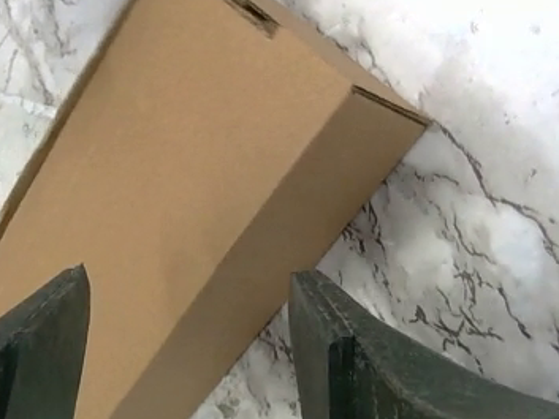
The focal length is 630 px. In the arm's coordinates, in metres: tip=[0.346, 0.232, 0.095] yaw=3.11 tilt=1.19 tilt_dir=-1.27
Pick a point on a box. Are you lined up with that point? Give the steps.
Box: at (219, 141)
Where the gripper would land if lowered vertically: (339, 291)
Gap right in the picture: about -0.008 m
Gap up in the picture: about 0.041 m
Picture right, in the arm's axes = (cos(yaw), sin(yaw)) = (cos(3.11), sin(3.11)) = (-1.000, 0.032)
Picture up, in the arm's axes = (-sin(yaw), cos(yaw)) = (-0.032, -1.000)
Move = gap right * picture right + gap up * picture up = -0.008 * (-1.000, 0.032) + 0.041 * (-0.032, -1.000) = (0.007, -0.041) m
Target = tip + move = (0.346, 0.232) + (0.007, -0.041) = (0.353, 0.191) m
Distance to move = sqrt(0.007^2 + (-0.041)^2) = 0.042 m
Lined up (within 0.02 m)? 0.042 >= 0.02, so no
